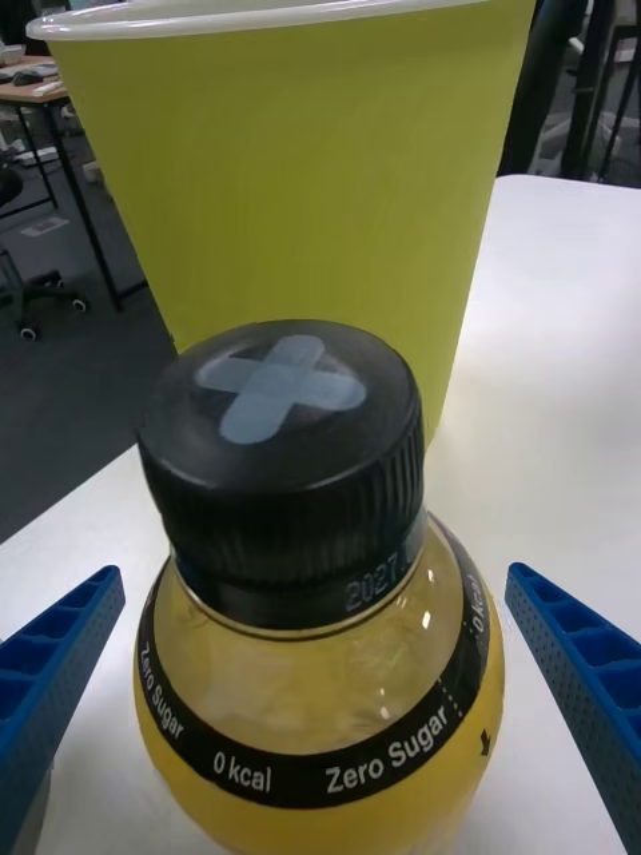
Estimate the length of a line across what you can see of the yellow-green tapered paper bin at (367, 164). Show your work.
Actual size: about 16.8 cm
Opposite edges: (83, 123), (484, 215)
Apparent size = sqrt((484 - 83)^2 + (215 - 123)^2) = 411 px
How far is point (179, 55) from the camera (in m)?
0.149
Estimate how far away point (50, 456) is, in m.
1.413
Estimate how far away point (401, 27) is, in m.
0.148
